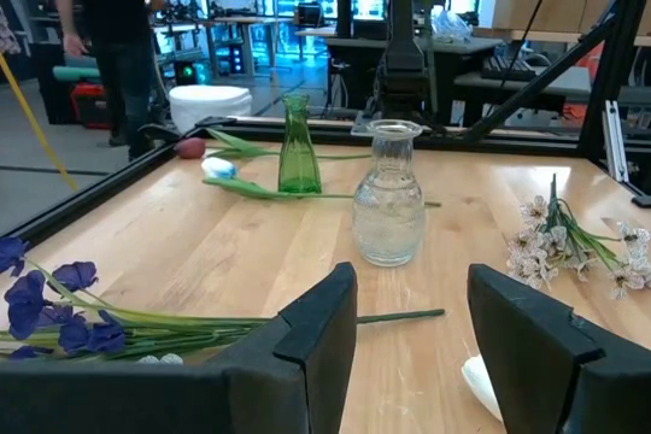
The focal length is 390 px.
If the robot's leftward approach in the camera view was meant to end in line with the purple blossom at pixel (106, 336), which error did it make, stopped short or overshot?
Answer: stopped short
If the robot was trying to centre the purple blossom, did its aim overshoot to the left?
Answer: no
